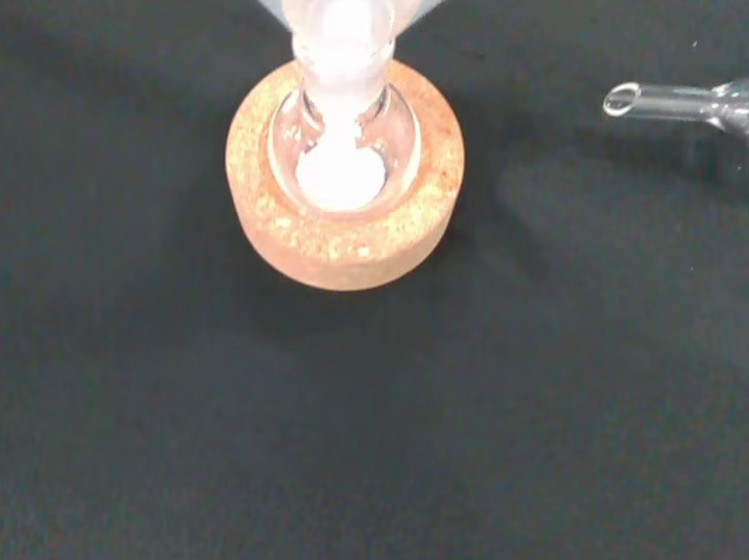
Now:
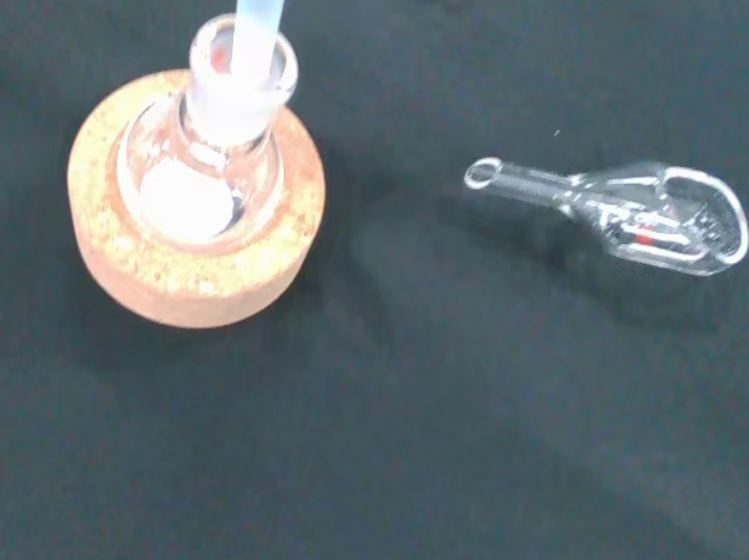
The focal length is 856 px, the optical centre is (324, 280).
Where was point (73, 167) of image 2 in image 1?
[230, 161]
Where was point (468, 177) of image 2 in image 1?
[607, 106]
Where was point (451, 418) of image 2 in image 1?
[619, 346]
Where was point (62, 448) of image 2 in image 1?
[258, 413]
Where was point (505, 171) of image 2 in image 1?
[645, 94]
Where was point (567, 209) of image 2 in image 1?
[716, 121]
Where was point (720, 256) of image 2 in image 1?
out of view
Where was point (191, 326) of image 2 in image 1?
[354, 289]
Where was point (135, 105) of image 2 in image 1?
[276, 95]
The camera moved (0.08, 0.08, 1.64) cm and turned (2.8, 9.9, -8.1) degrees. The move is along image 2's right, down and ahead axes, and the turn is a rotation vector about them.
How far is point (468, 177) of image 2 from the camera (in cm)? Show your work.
In image 1: (607, 106)
Lens distortion: small
With the camera's turn undone = (607, 106) rotated by (-2.8, -9.9, 8.1) degrees = (467, 185)
Parallax in y = 185 − 177 = 8 px, too small to triangulate
Depth by eye ≈ 31.3 cm
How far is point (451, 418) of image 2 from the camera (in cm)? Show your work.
In image 1: (619, 346)
Lens distortion: small
With the camera's turn undone = (619, 346) rotated by (-2.8, -9.9, 8.1) degrees = (449, 414)
Parallax in y = 414 − 418 = -4 px, too small to triangulate
Depth by eye ≈ 28.8 cm
